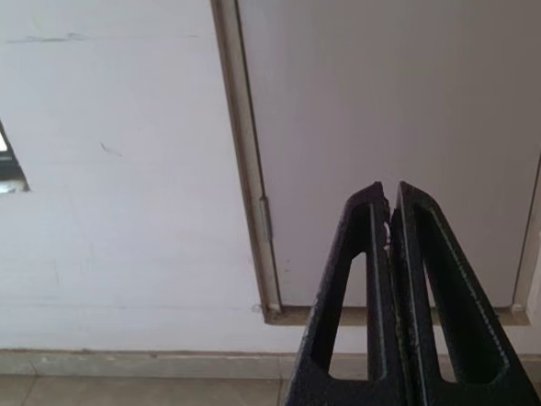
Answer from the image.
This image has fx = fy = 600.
Q1. Is the spot at (246, 276) nearer than 100 inches to the camera or not?
A1. Yes

Q2. nearer the camera? the spot at (217, 218) or the spot at (9, 400)
Tell me briefly.
A2. The spot at (217, 218).

Q3. The spot at (374, 73) closer than 21 inches to the lens?
A3. No

